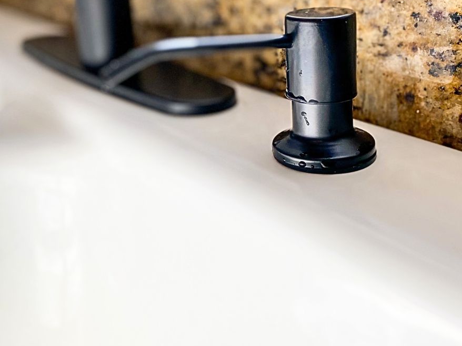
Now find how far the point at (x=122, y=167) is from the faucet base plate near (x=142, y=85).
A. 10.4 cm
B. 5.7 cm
A
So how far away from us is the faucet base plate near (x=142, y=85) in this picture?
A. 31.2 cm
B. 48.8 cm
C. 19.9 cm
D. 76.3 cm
D
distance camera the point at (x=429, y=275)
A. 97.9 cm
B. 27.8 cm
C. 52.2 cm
C
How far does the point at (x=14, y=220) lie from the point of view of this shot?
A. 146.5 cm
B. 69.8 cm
B
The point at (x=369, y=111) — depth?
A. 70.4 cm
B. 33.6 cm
A
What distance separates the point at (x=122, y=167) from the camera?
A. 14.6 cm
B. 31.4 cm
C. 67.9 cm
C
